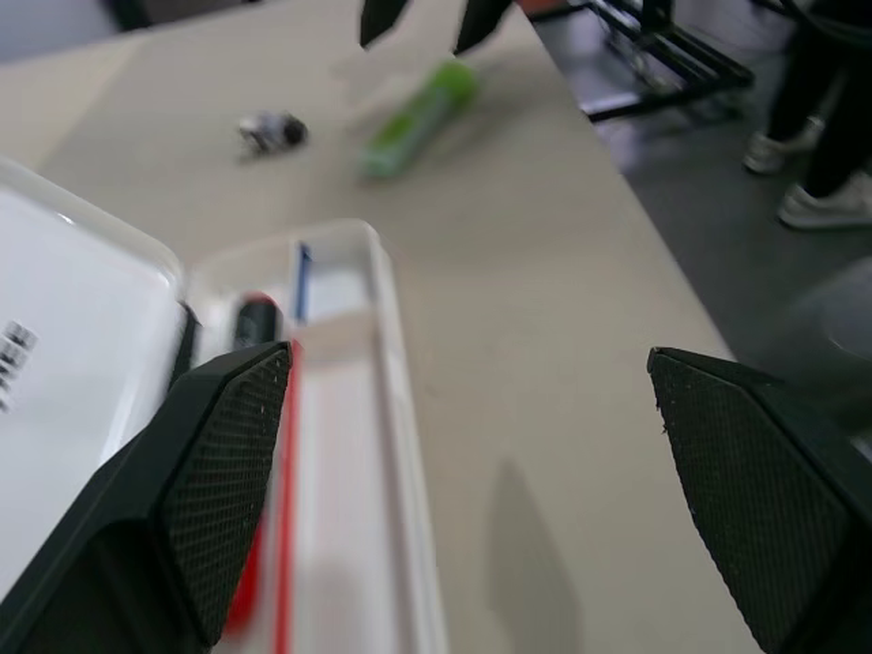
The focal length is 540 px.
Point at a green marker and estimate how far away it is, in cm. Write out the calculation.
Position in the image: (450, 89)
Endpoints: (403, 106), (431, 134)
Size in pixels = sqrt((431 - 403)^2 + (134 - 106)^2) = 40 px
True size ≈ 2.3 cm
Distance from the camera = focal length * true size / size in pixels = 540 * 2.3 / 40 = 31.1 cm
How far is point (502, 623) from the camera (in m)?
0.13
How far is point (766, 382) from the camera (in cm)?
7.6
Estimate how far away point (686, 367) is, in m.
0.09
